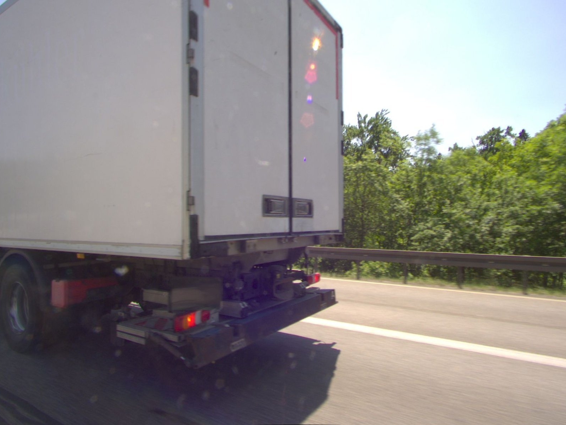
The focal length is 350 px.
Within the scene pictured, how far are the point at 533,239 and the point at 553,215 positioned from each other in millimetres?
2096

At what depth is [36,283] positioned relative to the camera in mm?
3794

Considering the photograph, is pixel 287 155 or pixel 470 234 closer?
pixel 287 155

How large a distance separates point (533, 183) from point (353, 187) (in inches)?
616

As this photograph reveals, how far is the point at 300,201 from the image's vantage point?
3.23 m

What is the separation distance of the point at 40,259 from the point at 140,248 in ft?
6.10

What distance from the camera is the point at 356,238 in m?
4.41

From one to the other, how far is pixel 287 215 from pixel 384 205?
15955mm

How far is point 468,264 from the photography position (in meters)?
7.90

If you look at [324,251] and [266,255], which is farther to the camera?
[324,251]

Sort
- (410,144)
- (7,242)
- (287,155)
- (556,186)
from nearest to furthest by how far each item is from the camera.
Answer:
1. (287,155)
2. (7,242)
3. (556,186)
4. (410,144)

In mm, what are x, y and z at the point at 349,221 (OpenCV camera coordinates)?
(820, 101, 4256)

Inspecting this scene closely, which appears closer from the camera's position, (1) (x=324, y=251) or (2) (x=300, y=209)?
(2) (x=300, y=209)

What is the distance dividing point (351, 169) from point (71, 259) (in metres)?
3.25

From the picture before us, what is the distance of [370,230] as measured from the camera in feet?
59.5

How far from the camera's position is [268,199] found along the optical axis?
2.82 meters

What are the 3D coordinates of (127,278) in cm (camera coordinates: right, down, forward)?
(-189, 77, 428)

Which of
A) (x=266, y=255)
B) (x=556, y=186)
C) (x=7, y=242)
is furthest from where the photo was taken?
(x=556, y=186)

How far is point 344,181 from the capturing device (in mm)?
4146

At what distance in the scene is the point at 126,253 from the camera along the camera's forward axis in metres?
2.88

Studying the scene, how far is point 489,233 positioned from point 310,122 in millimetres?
15205

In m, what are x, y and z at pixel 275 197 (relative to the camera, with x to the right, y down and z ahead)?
(-0.06, -0.12, 2.91)

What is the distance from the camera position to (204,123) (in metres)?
2.43
